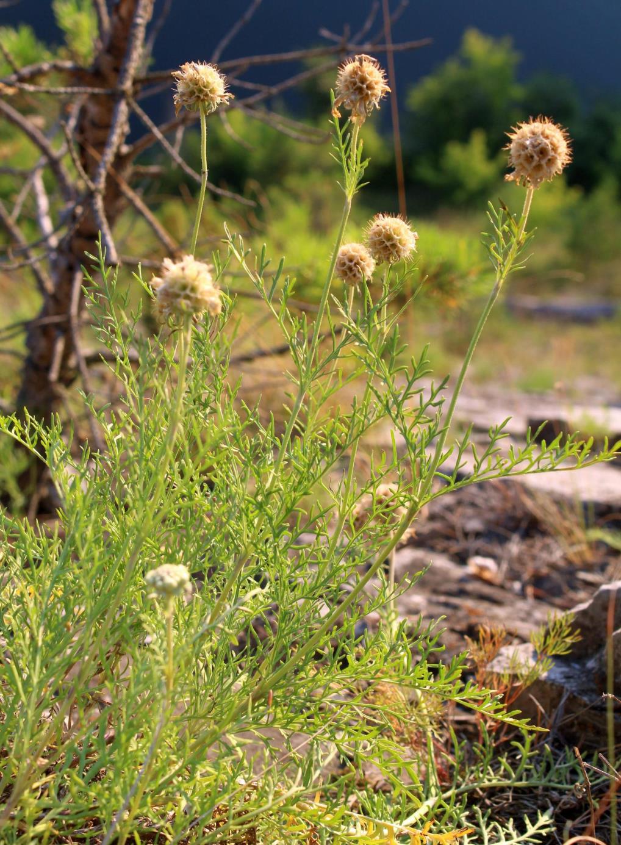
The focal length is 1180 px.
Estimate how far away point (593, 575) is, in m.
0.732
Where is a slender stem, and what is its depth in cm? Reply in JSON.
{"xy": [300, 394], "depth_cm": 43.2}
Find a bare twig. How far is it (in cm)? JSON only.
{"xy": [296, 56], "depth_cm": 69.4}
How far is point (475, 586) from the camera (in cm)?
70.1
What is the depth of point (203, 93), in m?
0.438
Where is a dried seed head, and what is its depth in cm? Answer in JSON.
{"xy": [537, 151], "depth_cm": 42.8}
